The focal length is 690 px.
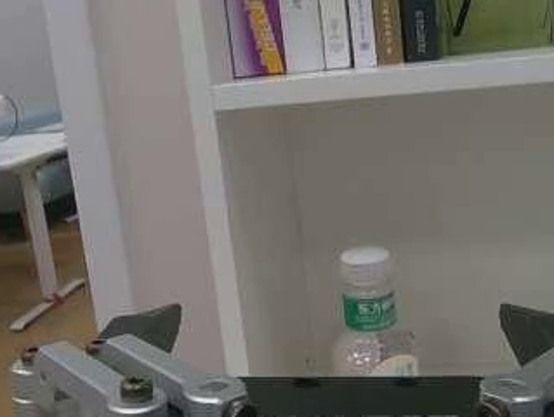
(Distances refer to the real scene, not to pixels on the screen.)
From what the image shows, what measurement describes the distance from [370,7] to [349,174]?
25.4cm

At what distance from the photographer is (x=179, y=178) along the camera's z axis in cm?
77.9

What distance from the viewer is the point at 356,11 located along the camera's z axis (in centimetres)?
50.1

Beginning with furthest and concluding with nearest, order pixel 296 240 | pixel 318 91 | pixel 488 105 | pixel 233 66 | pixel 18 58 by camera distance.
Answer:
pixel 18 58, pixel 296 240, pixel 488 105, pixel 233 66, pixel 318 91

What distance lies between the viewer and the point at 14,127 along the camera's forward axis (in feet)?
13.273

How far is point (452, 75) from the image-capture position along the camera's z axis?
1.468 feet

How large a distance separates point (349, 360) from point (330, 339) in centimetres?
24.3

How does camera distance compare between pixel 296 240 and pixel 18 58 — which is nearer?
pixel 296 240

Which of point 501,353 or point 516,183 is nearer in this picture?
point 516,183

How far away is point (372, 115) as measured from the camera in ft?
2.306

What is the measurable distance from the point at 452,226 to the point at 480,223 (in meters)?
0.029

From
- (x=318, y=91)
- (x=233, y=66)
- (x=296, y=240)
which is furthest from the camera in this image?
(x=296, y=240)

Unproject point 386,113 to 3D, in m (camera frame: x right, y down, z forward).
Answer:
(0.114, -0.099, 0.699)

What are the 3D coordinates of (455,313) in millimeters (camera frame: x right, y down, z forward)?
(194, 113, 739)

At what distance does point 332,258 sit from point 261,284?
0.580ft

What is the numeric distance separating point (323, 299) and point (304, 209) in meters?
0.105

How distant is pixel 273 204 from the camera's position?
648 mm

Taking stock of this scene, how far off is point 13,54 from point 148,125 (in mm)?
4829

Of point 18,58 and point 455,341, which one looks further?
point 18,58

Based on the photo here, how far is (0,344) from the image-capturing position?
2860 mm

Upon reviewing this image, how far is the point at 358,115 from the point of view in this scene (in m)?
0.706

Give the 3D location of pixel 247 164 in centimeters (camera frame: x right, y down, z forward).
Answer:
(-2.4, -3.7, 56.7)

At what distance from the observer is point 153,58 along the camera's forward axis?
74.7 centimetres
